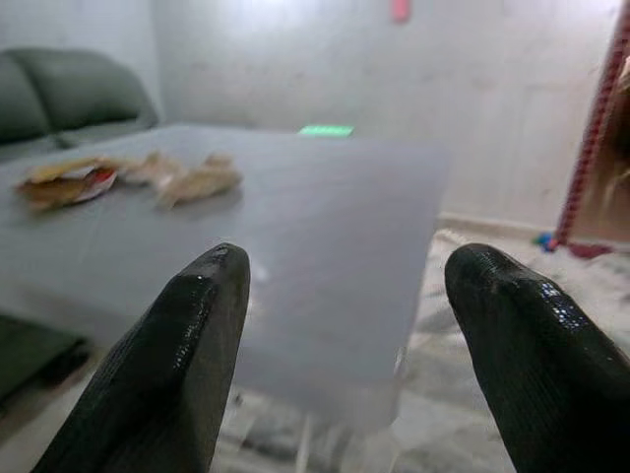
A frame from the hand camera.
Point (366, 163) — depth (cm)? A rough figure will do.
Point (366, 163) sits about 84 centimeters away.

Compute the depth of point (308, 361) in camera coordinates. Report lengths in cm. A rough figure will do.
Point (308, 361) sits about 26 centimeters away.

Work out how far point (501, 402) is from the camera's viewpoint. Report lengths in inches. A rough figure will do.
Approximately 3 inches.

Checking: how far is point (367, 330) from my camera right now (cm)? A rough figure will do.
I'd say 29 centimeters.

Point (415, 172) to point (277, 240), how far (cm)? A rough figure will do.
46 centimeters

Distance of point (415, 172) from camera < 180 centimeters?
Yes

